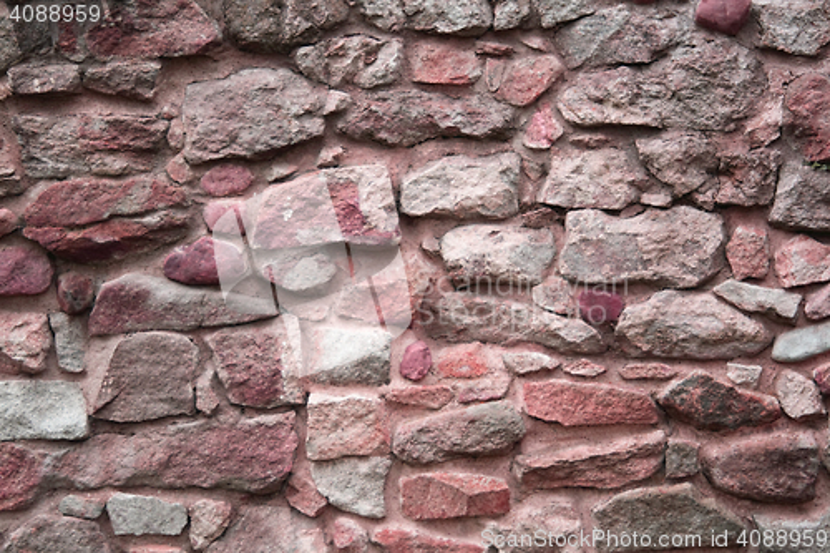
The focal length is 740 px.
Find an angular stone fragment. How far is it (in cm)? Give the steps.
Location: (186, 455)
Edges: (47, 465), (296, 449)
Apparent size = sqrt((296 - 47)^2 + (465 - 449)^2) = 250 px
Real size: about 45.6 cm
Distance from the camera = focal length * real size / apparent size = 740 * 45.6 / 250 = 135.0 cm
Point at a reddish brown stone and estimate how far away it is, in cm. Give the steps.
Location: (588, 404)
Edges: (525, 397), (656, 411)
Apparent size = sqrt((656 - 525)^2 + (411 - 397)^2) = 132 px
Real size: about 23.9 cm
Distance from the camera = focal length * real size / apparent size = 740 * 23.9 / 132 = 134.0 cm
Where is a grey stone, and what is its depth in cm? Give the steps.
Location: (643, 246)
Edges: (561, 251), (724, 243)
Apparent size = sqrt((724 - 561)^2 + (251 - 243)^2) = 163 px
Real size: about 29.7 cm
Distance from the camera = focal length * real size / apparent size = 740 * 29.7 / 163 = 134.8 cm
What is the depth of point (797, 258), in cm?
132.4
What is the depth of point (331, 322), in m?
1.388
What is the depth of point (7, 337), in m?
1.349
